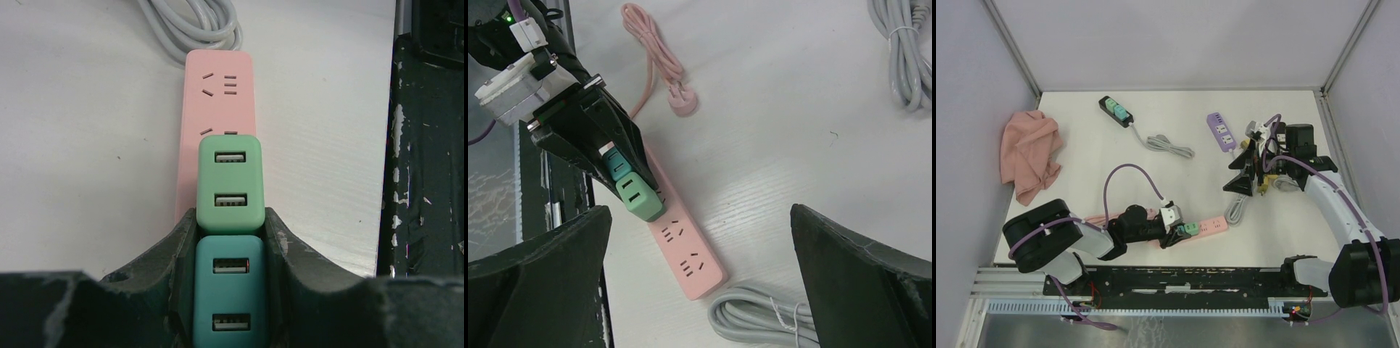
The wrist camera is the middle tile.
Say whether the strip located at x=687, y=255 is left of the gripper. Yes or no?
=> Yes
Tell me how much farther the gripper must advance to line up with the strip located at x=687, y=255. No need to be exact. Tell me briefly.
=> The approach-axis offset between the TCP and the strip located at x=687, y=255 is 0.06 m.
